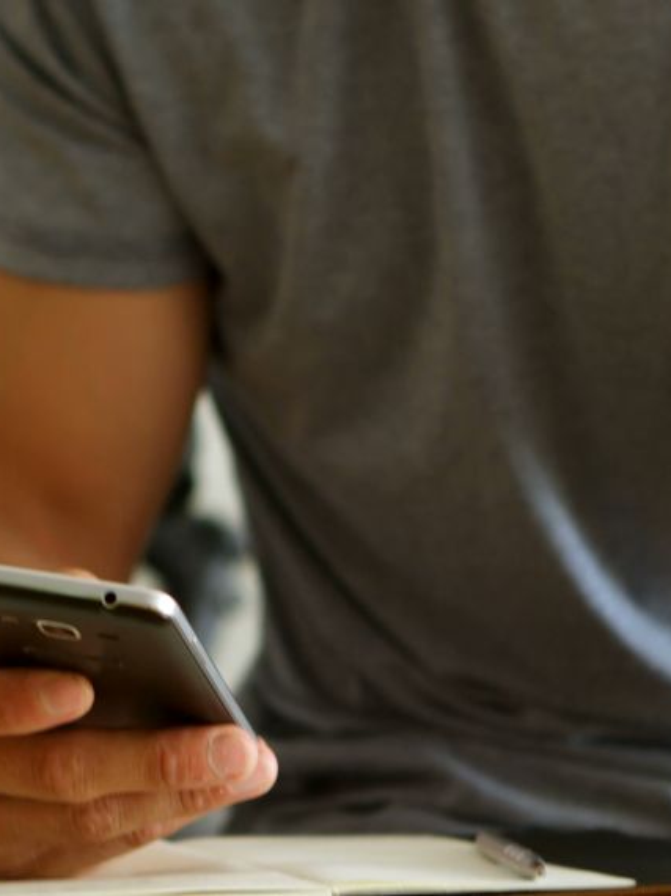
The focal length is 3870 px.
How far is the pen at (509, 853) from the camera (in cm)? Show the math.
Edges: (473, 837), (546, 873)
True size across the line of sight: about 2.5 cm
Apparent size = sqrt((546 - 473)^2 + (873 - 837)^2) = 81 px
Distance = focal length * true size / apparent size = 3870 * 2.5 / 81 = 119.4 cm
